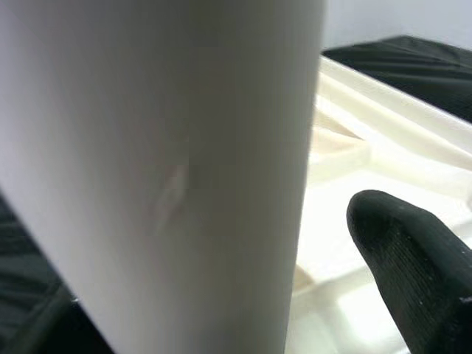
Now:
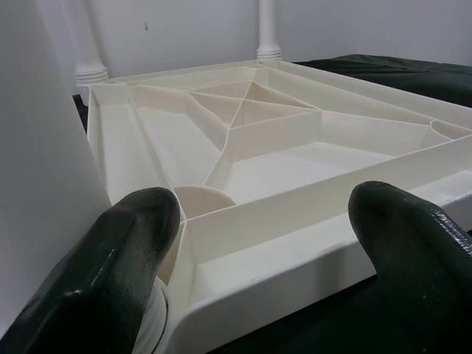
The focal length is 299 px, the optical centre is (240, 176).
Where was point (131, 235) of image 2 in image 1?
on the gripper
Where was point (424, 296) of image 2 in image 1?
on the gripper
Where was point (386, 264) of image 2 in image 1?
on the gripper
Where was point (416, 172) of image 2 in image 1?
hidden
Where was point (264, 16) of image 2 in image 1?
out of view
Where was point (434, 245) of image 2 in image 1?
on the gripper
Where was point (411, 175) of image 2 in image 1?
hidden
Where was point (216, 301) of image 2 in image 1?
out of view
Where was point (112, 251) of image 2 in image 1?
on the gripper
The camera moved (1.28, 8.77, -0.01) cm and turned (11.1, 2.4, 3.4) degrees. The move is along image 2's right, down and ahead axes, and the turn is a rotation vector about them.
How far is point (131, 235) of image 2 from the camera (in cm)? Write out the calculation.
Match in image 1: it moves with the camera, so can't triangulate
Depth by eye ≈ 6.8 cm
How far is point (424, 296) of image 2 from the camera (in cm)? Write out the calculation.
Match in image 1: it moves with the camera, so can't triangulate
Depth by eye ≈ 6.6 cm
